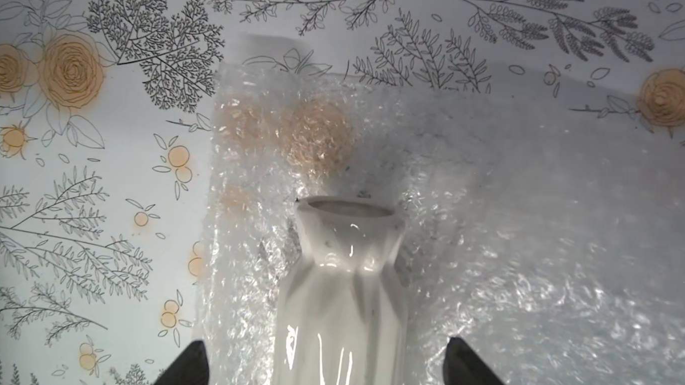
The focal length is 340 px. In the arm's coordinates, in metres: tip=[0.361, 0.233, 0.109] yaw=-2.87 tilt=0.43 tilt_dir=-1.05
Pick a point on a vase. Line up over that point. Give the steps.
Vase: pixel (338, 269)
Going straight down, the gripper lands at: (335, 296)
Offset right in the image ≈ 0.000 m
Offset up in the image ≈ 0.009 m
Image right, in the arm's axes = (cos(yaw), sin(yaw)) = (cos(-2.87), sin(-2.87)) = (-0.963, -0.268)
Image up, in the arm's axes = (-sin(yaw), cos(yaw)) = (0.268, -0.963)
Move = offset right × image right + offset up × image up = 0.000 × (-0.963, -0.268) + 0.009 × (0.268, -0.963) = (0.002, -0.009) m
Goal = tip + move = (0.361, 0.233) + (0.002, -0.009) = (0.363, 0.224) m
Length of the move = √(0.002² + (-0.009)²) = 0.009 m
Lined up before moving (within 0.02 m)? 0.009 < 0.02, so yes
